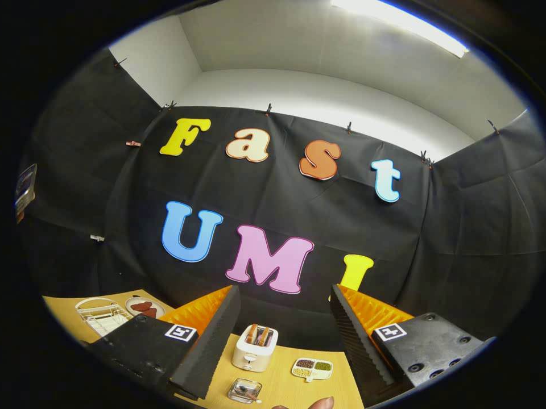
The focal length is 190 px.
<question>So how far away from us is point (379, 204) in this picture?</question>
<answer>808 millimetres</answer>
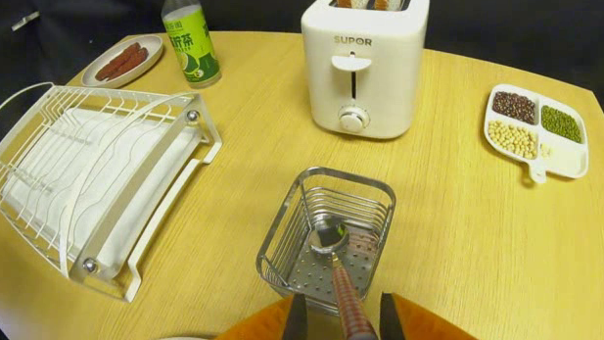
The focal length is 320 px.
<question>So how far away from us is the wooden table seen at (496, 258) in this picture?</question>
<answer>247 millimetres</answer>
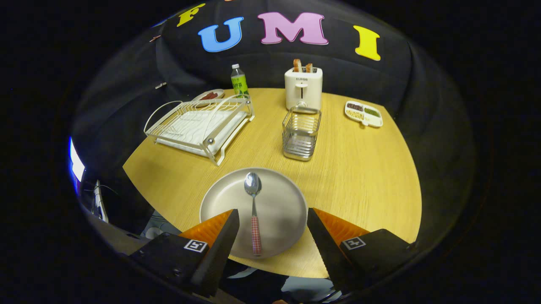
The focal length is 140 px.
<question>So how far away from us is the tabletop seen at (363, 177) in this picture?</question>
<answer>261 millimetres</answer>
